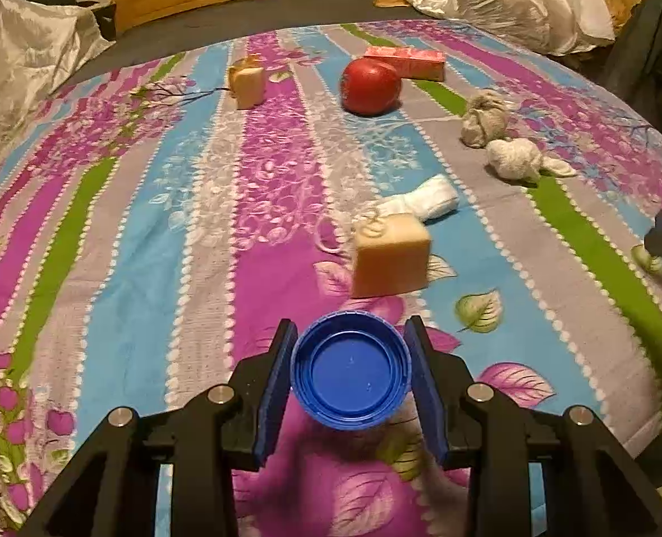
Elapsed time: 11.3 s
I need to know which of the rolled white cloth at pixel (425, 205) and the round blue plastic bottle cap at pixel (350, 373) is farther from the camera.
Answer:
the rolled white cloth
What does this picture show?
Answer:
It shows a gripper holding a small round object over a colourful patterned cloth with several small items lying on it.
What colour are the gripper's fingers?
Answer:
The gripper's fingers are black.
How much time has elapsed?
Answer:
The elapsed time is 11.3 s.
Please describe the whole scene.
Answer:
A black two-fingered gripper holds a round blue plastic cap above a striped, floral cloth. Scattered on the cloth are tan blocks, a shiny red rounded object, a reddish-pink box and some bundles of white and beige material. Pale, crumpled plastic bags can be seen at the back.
